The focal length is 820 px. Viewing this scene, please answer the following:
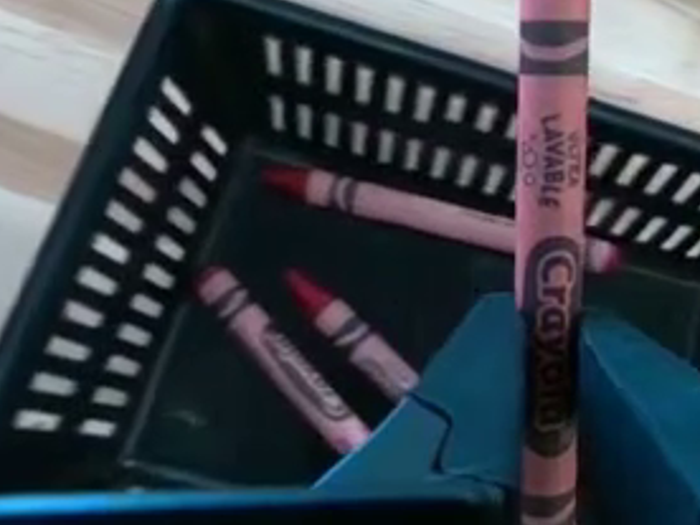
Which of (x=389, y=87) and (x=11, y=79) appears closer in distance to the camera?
(x=389, y=87)

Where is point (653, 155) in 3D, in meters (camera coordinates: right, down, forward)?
(0.065, -0.023, 0.168)

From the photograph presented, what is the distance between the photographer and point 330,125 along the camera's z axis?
0.20m

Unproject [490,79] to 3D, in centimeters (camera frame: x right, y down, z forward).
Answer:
(2.9, -3.7, 16.5)

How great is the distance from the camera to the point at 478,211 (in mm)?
208

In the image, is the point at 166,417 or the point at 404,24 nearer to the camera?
the point at 166,417

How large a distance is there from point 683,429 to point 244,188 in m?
0.16

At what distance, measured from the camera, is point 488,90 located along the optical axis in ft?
0.55

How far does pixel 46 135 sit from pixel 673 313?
16.6 cm

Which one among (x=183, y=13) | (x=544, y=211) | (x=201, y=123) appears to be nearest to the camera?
(x=544, y=211)

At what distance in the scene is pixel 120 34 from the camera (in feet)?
0.74

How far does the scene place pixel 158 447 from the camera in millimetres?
202

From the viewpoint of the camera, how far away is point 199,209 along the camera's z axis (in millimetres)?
201

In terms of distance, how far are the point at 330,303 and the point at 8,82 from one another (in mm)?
102

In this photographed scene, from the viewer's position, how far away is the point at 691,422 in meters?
0.07

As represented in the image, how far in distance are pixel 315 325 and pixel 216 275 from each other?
26mm

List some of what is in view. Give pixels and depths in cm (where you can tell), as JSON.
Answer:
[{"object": "black mesh basket", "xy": [158, 82]}, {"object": "red crayon", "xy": [549, 69], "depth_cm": 9.0}]

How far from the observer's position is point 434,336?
20.5cm
